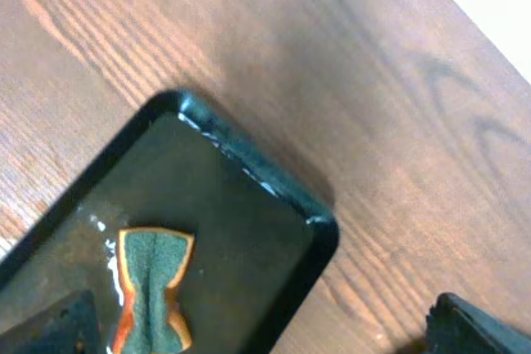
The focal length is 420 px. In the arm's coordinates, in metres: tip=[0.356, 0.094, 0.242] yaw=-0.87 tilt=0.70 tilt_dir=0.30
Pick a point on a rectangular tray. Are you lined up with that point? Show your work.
Rectangular tray: pixel (179, 177)
Where the gripper would land, going straight down: (167, 263)
Error right in the image ≈ 0.009 m
Error up in the image ≈ 0.068 m
Image right, in the arm's axes = (cos(yaw), sin(yaw)) = (cos(-0.87), sin(-0.87)) = (0.645, -0.764)
Image up, in the arm's axes = (-sin(yaw), cos(yaw)) = (0.764, 0.645)
Move = error right × image right + error up × image up = 0.009 × (0.645, -0.764) + 0.068 × (0.764, 0.645) = (0.058, 0.037) m
Target = tip + move = (0.356, 0.094) + (0.058, 0.037) = (0.414, 0.131) m
Distance to move = √(0.058² + 0.037²) = 0.069 m
Lined up (within 0.02 m)? 0.069 ≥ 0.02, so no
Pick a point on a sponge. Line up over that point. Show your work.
Sponge: pixel (153, 249)
Where the gripper would land, going straight down: (167, 263)
Error right in the image ≈ -0.010 m
Error up in the image ≈ 0.010 m
Image right, in the arm's axes = (cos(yaw), sin(yaw)) = (cos(-0.87), sin(-0.87)) = (0.645, -0.764)
Image up, in the arm's axes = (-sin(yaw), cos(yaw)) = (0.764, 0.645)
Move = error right × image right + error up × image up = -0.010 × (0.645, -0.764) + 0.010 × (0.764, 0.645) = (0.001, 0.014) m
Target = tip + move = (0.356, 0.094) + (0.001, 0.014) = (0.357, 0.108) m
Distance to move = √(0.001² + 0.014²) = 0.014 m
Lined up before moving (within 0.02 m)? 0.014 < 0.02, so yes
